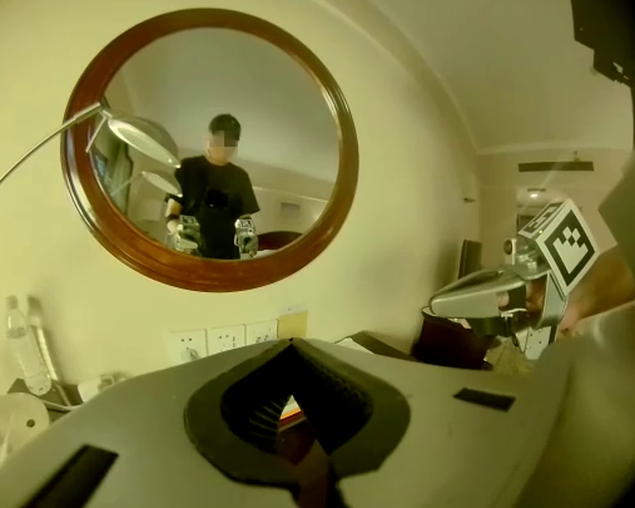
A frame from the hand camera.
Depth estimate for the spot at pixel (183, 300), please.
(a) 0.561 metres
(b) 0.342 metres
(b)
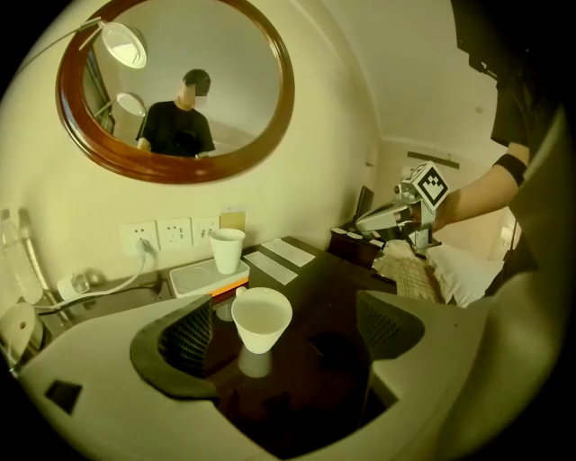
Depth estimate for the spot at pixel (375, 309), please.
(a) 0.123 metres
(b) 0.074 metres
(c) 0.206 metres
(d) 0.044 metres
(b)
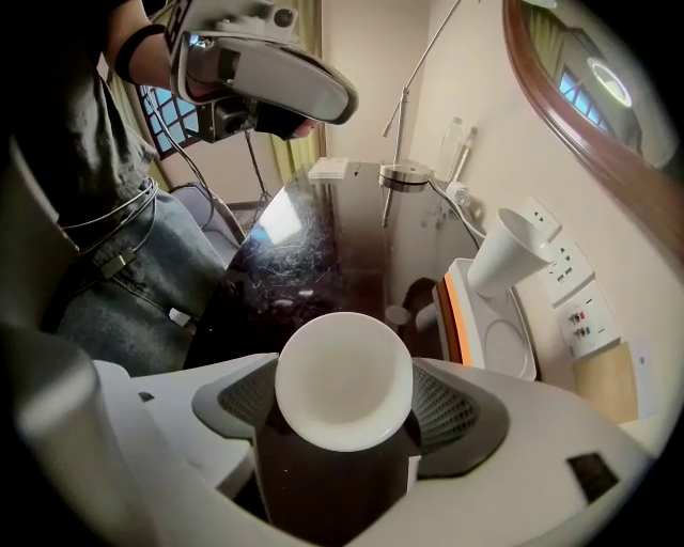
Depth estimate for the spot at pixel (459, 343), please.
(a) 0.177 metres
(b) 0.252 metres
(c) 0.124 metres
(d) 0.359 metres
(a)
